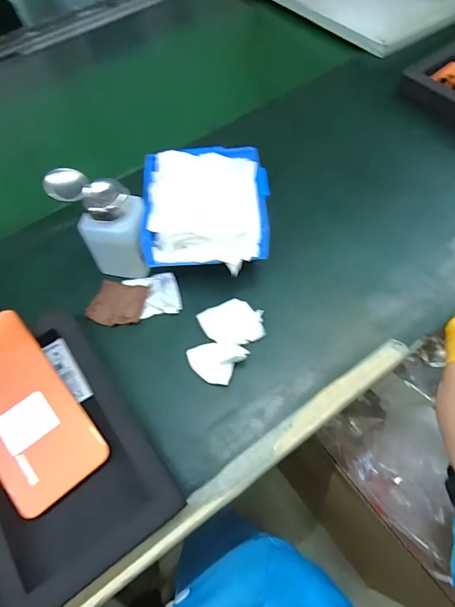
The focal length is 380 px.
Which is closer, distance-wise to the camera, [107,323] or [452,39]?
[107,323]

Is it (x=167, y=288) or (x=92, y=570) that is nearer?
(x=92, y=570)

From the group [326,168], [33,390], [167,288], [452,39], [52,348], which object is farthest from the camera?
[452,39]

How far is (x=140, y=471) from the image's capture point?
0.302m

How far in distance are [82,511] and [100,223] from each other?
0.242 m

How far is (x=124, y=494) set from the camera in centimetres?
29.6

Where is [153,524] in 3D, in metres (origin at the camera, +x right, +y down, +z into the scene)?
(-0.055, 0.163, 0.280)

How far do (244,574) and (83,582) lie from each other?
0.727ft

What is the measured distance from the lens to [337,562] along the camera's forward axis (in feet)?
2.893

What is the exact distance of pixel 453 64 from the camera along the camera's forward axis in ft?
1.789

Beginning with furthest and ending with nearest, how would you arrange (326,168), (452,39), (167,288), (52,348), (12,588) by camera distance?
(452,39) > (326,168) > (167,288) > (52,348) > (12,588)

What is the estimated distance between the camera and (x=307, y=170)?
0.489 meters

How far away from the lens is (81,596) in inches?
11.19

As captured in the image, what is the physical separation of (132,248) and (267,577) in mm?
380

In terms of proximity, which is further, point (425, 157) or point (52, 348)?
point (425, 157)

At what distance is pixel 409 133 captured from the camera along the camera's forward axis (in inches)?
19.94

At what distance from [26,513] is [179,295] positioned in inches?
9.06

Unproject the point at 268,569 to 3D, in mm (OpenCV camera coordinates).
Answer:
(46, 296, 424)

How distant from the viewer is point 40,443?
1.032ft

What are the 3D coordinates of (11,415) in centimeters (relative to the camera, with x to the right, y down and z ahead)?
(-18.3, 9.5, 32.2)

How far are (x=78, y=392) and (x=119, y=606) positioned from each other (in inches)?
13.55

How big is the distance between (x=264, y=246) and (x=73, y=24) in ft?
2.304

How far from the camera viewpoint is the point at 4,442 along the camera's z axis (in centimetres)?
31.4
